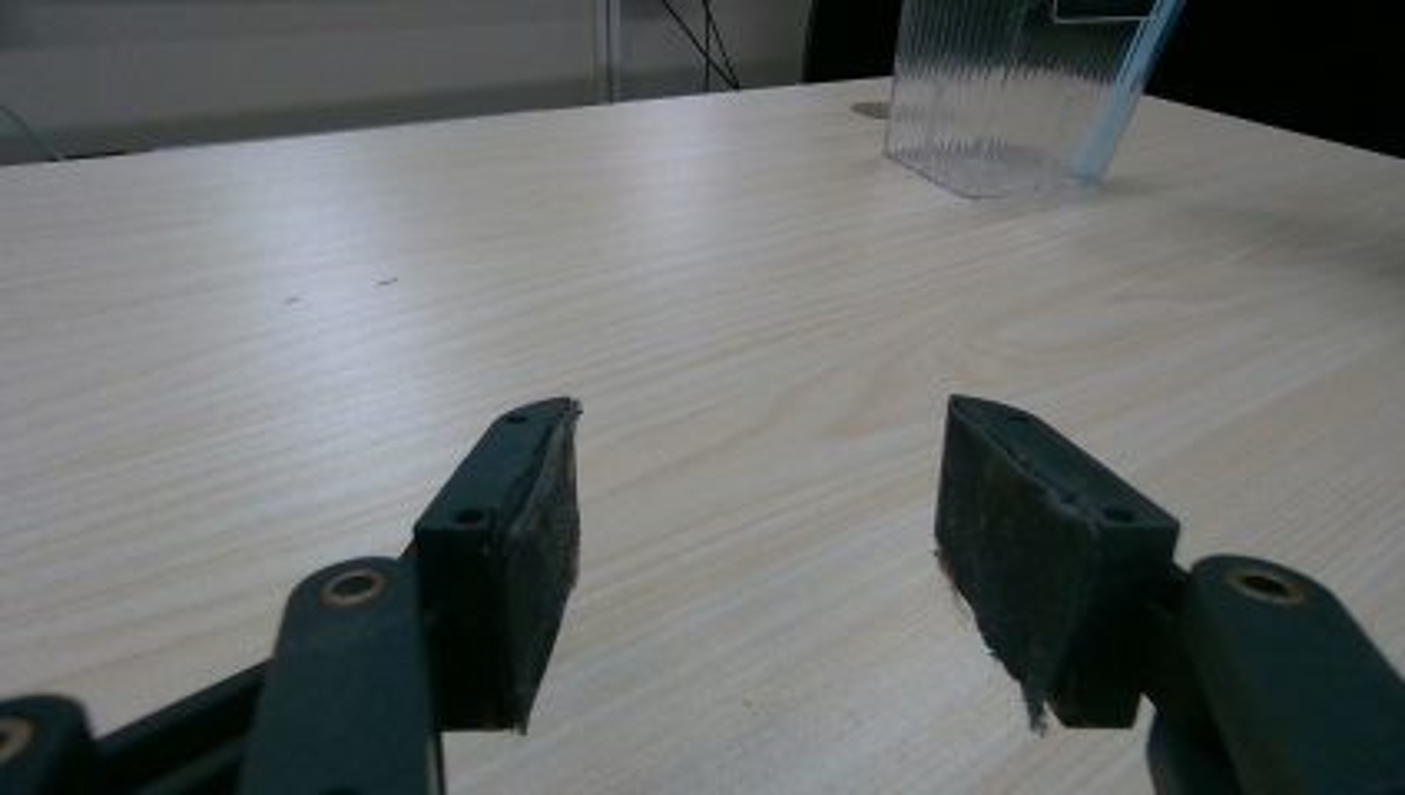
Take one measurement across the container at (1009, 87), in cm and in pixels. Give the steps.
Real size ≈ 12.4 cm
Opposite edges: (889, 99), (1138, 99)
Size in pixels = 1138 − 889 = 249 px
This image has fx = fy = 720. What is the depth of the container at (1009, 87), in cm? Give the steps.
Depth = focal length × real size ÷ size in pixels = 720 × 12.4 ÷ 249 = 35.9 cm
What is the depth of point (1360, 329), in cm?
27.8
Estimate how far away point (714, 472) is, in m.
0.194
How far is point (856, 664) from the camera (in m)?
0.149
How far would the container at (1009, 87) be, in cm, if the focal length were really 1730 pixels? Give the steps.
Depth = focal length × real size ÷ size in pixels = 1730 × 12.4 ÷ 249 = 86.2 cm
